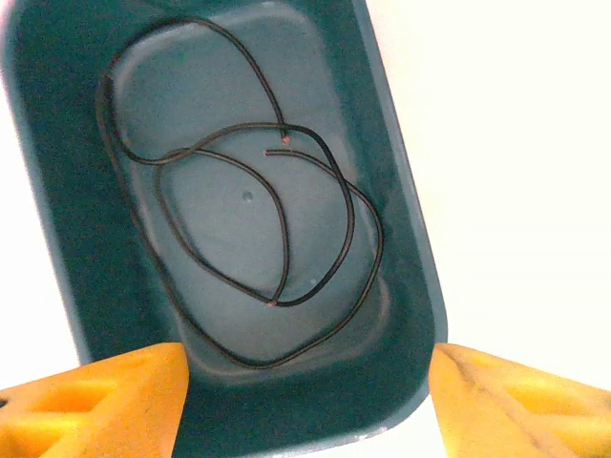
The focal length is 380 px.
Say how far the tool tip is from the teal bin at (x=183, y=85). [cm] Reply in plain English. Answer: Straight-line range from the fingertips to the teal bin at (x=183, y=85): 19.2 cm.
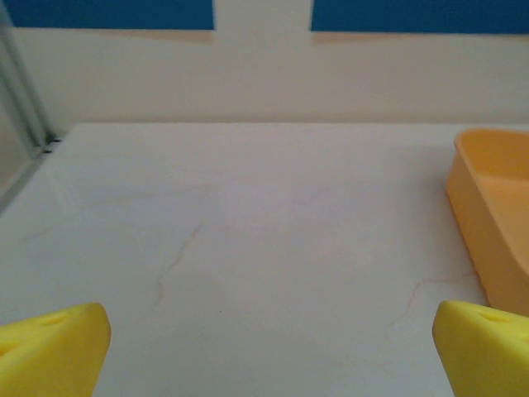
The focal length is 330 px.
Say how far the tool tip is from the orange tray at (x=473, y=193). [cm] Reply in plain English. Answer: Straight-line range from the fingertips to the orange tray at (x=473, y=193): 27.4 cm.
